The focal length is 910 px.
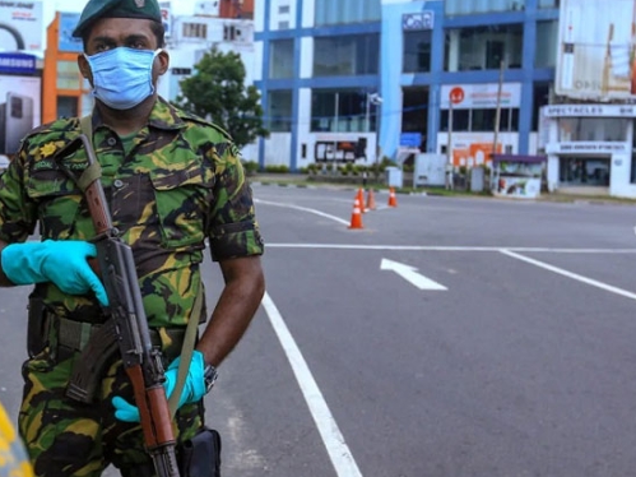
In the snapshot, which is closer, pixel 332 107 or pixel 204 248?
pixel 204 248

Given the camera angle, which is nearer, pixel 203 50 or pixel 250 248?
pixel 250 248

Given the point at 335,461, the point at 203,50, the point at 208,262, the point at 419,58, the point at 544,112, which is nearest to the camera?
the point at 335,461

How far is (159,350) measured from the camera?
231 centimetres

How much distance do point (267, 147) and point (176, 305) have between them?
2405 inches

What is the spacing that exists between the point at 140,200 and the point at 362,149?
5580cm

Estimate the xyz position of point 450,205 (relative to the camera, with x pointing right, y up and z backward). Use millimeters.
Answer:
(4299, 1055, -29360)

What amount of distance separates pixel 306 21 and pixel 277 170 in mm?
10269

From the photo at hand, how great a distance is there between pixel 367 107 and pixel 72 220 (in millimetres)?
55924

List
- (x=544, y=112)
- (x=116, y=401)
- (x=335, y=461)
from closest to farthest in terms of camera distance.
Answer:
(x=116, y=401) → (x=335, y=461) → (x=544, y=112)

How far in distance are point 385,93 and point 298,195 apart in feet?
82.6

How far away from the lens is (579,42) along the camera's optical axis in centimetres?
4645

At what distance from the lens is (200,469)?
2316mm

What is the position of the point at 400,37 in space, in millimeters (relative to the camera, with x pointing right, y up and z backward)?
(5128, 12423, -56154)

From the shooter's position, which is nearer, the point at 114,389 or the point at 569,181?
the point at 114,389

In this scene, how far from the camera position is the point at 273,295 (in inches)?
384

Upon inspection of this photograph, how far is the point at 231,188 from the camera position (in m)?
2.46

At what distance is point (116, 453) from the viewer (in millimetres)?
2426

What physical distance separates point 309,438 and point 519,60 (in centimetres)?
4974

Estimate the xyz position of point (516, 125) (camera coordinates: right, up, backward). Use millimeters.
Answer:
(11325, 6426, -51471)

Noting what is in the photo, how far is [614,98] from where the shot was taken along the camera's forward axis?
4688cm

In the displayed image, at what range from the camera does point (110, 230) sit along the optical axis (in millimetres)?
2188

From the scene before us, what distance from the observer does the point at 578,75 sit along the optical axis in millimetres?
46666
